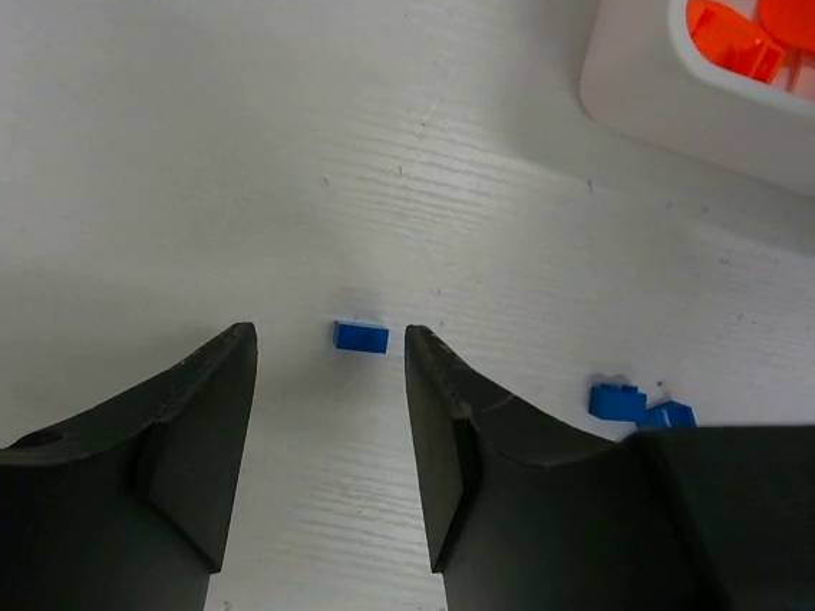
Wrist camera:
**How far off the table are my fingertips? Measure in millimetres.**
30

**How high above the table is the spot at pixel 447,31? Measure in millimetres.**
0

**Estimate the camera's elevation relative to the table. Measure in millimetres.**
179

